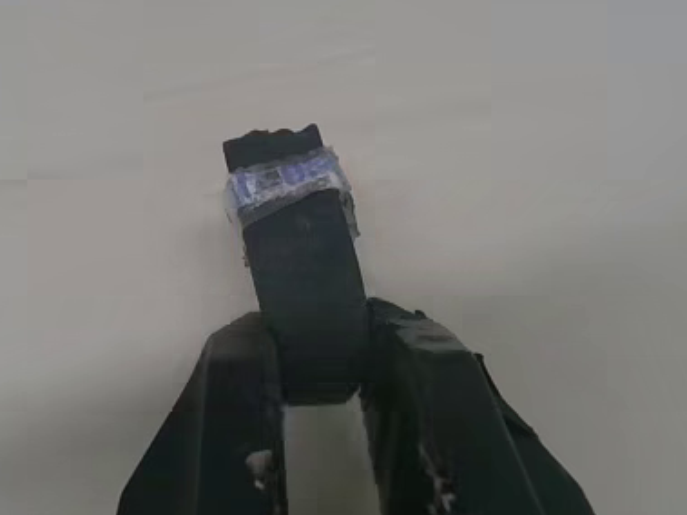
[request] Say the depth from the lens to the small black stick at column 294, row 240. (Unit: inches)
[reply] Approximately 4 in.
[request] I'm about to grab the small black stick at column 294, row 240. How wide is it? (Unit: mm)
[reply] Approximately 14 mm.
